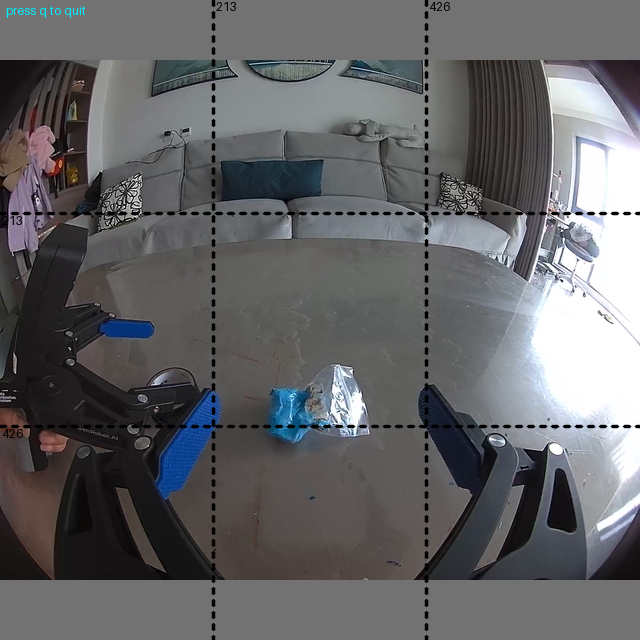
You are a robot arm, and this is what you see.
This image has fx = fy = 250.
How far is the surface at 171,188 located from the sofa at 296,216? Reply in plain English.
A straight line from the surface at 171,188 to the sofa at 296,216 would be 1.035m long.

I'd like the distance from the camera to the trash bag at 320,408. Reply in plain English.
The trash bag at 320,408 has a depth from the camera of 0.163m.

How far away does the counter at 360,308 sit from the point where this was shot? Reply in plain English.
From where the picture was taken, the counter at 360,308 is about 0.312m away.

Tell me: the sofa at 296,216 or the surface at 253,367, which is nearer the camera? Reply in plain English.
Of the sofa at 296,216 and the surface at 253,367, the one in front from the camera's view is the surface at 253,367.

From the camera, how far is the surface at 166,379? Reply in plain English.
The depth of the surface at 166,379 is 0.185m.

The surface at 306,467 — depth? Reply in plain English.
The surface at 306,467 sits 0.147m from the camera.

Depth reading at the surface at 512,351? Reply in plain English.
The z-distance from the camera to the surface at 512,351 is 0.244m.

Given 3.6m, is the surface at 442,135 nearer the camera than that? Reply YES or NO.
YES

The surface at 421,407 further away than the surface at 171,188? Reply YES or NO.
NO

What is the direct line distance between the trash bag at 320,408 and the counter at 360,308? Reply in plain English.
Taking depth into account, the trash bag at 320,408 and the counter at 360,308 are 0.175m apart.

